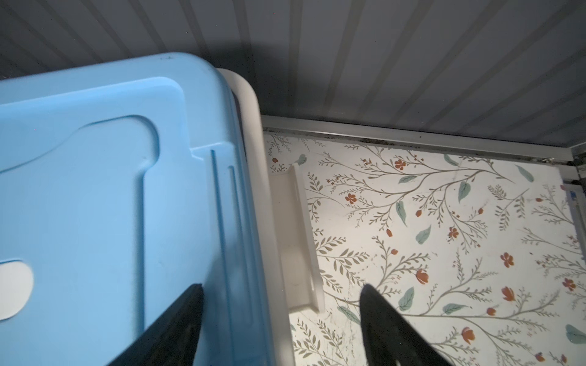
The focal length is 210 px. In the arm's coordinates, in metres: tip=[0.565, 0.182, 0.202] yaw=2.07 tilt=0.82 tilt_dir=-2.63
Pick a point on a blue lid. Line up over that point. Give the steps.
Blue lid: at (127, 214)
Going straight down, the gripper lands at: (280, 291)
Error right in the picture: about -0.082 m
Error up in the picture: about 0.037 m
Picture right, in the arm's axes = (cos(yaw), sin(yaw)) = (cos(2.07), sin(2.07)) = (-0.479, 0.878)
Picture up, in the arm's axes = (-sin(yaw), cos(yaw)) = (-0.878, -0.479)
Move = error right * picture right + error up * picture up = -0.082 * (-0.479, 0.878) + 0.037 * (-0.878, -0.479) = (0.007, -0.090) m
Target = tip + move = (0.565, 0.182) + (0.007, -0.090) = (0.572, 0.092) m
Distance to move = sqrt(0.007^2 + (-0.090)^2) = 0.090 m
Lined up before the move (within 0.02 m)? 0.090 >= 0.02, so no
